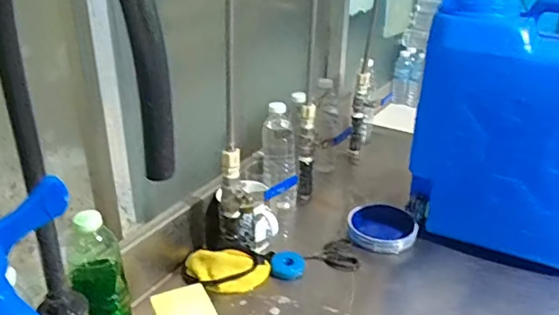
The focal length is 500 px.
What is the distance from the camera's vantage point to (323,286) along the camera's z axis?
78.8 centimetres

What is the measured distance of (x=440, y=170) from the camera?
845 millimetres

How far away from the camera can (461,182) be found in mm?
831

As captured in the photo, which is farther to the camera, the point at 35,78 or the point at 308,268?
the point at 308,268

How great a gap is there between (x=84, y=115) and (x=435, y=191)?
58.6cm

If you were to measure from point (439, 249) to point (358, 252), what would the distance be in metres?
0.143

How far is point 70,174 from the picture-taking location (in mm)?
759

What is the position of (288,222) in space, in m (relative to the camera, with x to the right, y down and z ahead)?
(0.019, 0.129, 1.001)

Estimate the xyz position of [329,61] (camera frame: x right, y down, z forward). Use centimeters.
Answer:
(12.8, -24.6, 129.1)

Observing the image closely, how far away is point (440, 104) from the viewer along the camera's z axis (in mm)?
817

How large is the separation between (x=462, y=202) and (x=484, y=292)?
14.8 centimetres

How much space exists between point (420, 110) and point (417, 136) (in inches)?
1.78

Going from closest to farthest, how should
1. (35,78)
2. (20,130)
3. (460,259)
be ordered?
1. (20,130)
2. (35,78)
3. (460,259)

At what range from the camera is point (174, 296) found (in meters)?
0.718

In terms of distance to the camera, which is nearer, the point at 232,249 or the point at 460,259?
the point at 232,249

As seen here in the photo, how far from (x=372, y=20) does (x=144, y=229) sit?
0.810 meters

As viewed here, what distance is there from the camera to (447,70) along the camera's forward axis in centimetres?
80.0

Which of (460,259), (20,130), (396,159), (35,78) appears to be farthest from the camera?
(396,159)

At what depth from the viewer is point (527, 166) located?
762mm

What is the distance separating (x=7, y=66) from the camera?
0.421 metres

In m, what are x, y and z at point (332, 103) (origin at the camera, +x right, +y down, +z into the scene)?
(0.112, -0.115, 1.069)

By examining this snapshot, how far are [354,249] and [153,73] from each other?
0.638 meters
